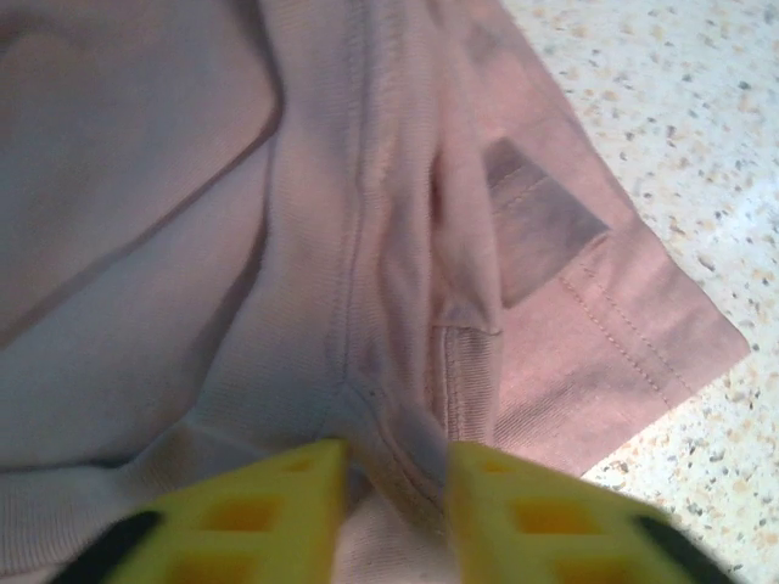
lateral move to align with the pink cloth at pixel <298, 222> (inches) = left: 0.8
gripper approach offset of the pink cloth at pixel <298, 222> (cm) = 3.0
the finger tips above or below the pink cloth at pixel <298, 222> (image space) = below
